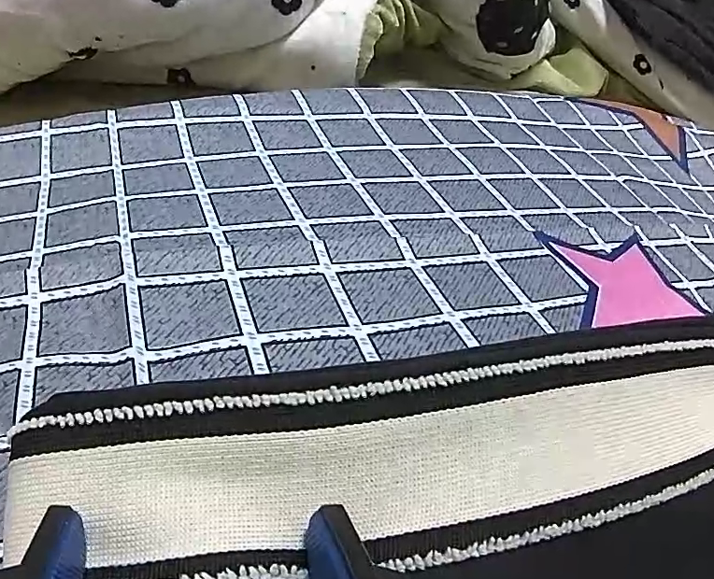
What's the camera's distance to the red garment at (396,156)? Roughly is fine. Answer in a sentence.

I can't tell, because I don't see any red garment.

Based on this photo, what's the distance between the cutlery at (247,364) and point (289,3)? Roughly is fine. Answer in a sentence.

I can't tell, because I don't see any cutlery.

